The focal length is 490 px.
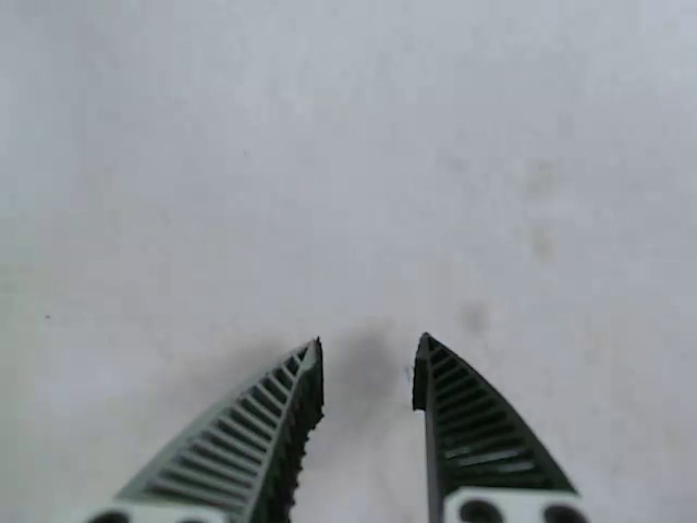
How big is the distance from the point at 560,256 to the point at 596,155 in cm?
3.7

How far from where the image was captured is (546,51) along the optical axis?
0.168 meters

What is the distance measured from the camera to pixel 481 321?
6.73 inches

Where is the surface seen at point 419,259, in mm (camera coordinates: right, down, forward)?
(25, -1, 169)

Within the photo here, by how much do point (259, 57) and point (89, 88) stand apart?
0.188 ft

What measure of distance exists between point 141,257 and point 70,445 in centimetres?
6.9

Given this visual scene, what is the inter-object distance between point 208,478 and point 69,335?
0.358ft

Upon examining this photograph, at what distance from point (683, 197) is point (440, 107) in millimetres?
90

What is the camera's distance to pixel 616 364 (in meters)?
0.173

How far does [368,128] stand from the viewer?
0.548 feet

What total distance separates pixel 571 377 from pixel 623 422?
25 millimetres

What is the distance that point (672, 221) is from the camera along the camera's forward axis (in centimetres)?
17.1

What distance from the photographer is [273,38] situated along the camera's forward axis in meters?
0.165

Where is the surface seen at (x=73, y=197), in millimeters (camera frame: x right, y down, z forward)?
(-92, -22, 166)

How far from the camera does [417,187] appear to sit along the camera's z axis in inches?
6.63

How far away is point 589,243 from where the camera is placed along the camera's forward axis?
0.171 m

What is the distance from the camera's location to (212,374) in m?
0.169

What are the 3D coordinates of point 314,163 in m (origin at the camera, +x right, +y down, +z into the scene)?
(-0.011, -0.033, 0.167)
